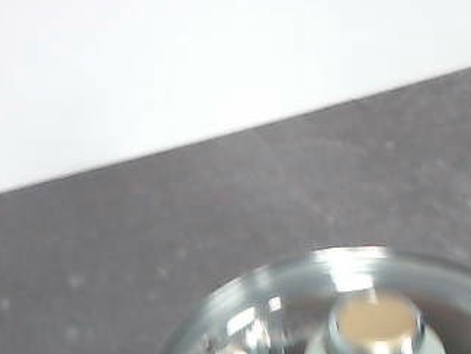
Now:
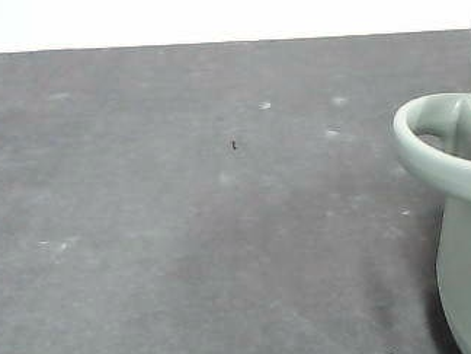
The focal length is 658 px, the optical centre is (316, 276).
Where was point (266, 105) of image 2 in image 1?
[6, 304]
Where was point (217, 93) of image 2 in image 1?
out of view
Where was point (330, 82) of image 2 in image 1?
[65, 252]
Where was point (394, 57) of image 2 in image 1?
[122, 202]
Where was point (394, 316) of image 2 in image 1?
out of view
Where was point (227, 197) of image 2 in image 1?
out of view
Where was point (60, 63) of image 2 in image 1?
out of view
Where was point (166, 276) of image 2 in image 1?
out of view
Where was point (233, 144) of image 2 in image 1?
out of view
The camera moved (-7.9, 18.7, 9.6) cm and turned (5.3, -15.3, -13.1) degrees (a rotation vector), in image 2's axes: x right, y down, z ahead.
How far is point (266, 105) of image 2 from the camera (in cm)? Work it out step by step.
Same point in image 1: (6, 304)
Lens distortion: small
Without the rotation = (6, 304) rotated by (-5.3, 15.3, 13.1) degrees = (194, 314)
Shift in y = 314 − 105 = 209 px
Pixels from centre = 314 − 276 = 38 px
Depth = (focal length × move down − pixels from centre × move ahead) ÷ shift = (658 × 18.7 − 38 × 9.6) ÷ 209 = (12304.6 − 364.8) ÷ 209 = 11939.8 ÷ 209 = 57.1 cm
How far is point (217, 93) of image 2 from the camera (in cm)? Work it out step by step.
Same point in image 1: out of view, so can't triangulate
Estimated depth ≈ 60.2 cm
